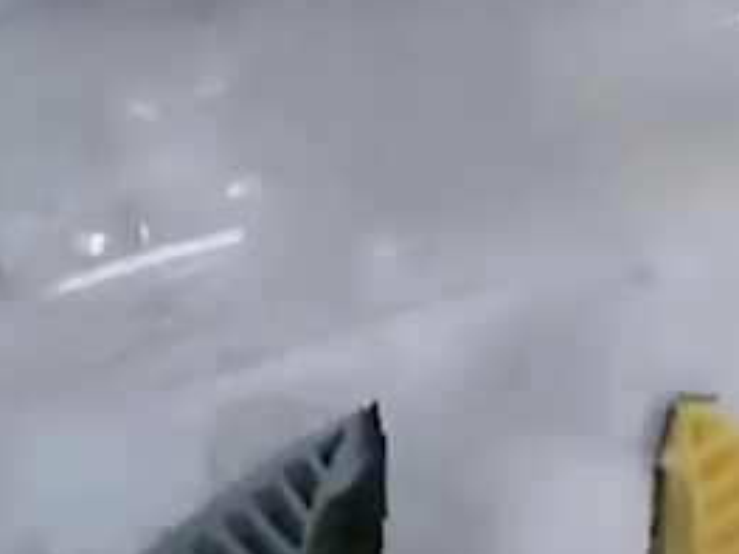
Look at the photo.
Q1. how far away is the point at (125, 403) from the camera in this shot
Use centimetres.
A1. 17.0 centimetres

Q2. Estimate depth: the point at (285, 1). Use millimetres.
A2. 147 millimetres

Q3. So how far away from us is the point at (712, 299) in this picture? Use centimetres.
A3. 14.7 centimetres

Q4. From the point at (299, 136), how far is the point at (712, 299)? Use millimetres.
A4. 53 millimetres

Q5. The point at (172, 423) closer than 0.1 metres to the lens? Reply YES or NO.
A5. NO

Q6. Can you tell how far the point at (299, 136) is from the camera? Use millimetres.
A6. 152 millimetres

